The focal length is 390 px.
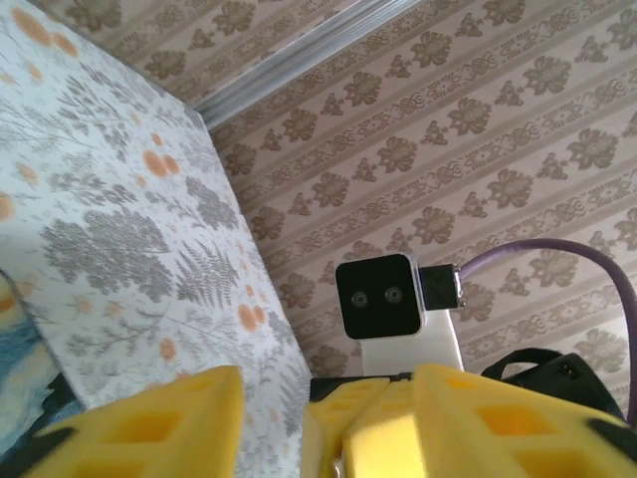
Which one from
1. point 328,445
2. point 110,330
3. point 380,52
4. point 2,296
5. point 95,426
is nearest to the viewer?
point 95,426

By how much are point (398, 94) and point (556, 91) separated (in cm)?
25.5

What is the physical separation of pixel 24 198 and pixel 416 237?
0.539 meters

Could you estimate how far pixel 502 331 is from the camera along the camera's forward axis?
24.43 inches

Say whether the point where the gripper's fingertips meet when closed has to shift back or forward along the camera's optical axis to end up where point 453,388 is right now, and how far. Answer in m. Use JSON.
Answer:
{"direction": "back", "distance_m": 0.018}

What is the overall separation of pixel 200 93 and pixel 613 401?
29.67 inches

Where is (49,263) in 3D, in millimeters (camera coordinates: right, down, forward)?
(-209, 18, 295)

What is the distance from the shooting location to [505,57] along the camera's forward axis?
649 millimetres

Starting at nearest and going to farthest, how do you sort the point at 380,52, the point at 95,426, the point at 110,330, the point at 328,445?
the point at 95,426 < the point at 328,445 < the point at 110,330 < the point at 380,52

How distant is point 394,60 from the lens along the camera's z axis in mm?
699

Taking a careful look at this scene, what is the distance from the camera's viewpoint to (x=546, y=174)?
0.620 m

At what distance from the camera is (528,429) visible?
71 mm

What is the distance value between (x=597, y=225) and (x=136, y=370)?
65.9cm

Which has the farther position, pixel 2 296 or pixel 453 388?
pixel 2 296

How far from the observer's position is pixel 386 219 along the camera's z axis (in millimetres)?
682

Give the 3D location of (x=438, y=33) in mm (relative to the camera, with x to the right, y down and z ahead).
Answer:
(206, -365, 681)

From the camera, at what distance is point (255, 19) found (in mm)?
627

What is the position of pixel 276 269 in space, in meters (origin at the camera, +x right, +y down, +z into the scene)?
(-0.086, 0.056, 0.731)

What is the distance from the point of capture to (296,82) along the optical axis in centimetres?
74.7

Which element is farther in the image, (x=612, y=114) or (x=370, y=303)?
(x=612, y=114)

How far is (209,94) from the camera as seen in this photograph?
750mm

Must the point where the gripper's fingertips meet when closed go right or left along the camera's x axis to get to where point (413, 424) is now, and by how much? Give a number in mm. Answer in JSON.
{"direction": "right", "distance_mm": 26}

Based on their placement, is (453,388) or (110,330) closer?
(453,388)

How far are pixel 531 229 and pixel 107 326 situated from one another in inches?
23.74

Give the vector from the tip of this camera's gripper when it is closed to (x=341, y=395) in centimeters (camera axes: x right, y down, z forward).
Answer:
(0.6, 2.7, 5.8)

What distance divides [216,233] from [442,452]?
53.2 cm

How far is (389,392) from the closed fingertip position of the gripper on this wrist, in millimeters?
65
